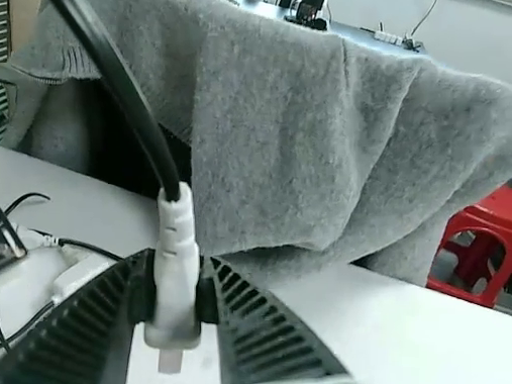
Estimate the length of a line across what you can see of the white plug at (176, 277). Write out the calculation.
Actual size ≈ 1.2 cm
Edges: (154, 277), (198, 277)
Apparent size = 198 - 154 = 44 px
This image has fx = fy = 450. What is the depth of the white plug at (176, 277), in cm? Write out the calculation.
Distance from the camera = focal length * actual size / apparent size = 450 * 1.2 / 44 = 12.3 cm
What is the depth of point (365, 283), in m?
0.494
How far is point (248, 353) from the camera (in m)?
0.091
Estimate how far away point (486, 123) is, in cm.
36.4
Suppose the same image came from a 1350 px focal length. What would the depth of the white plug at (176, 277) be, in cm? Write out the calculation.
Distance from the camera = focal length * actual size / apparent size = 1350 * 1.2 / 44 = 36.8 cm
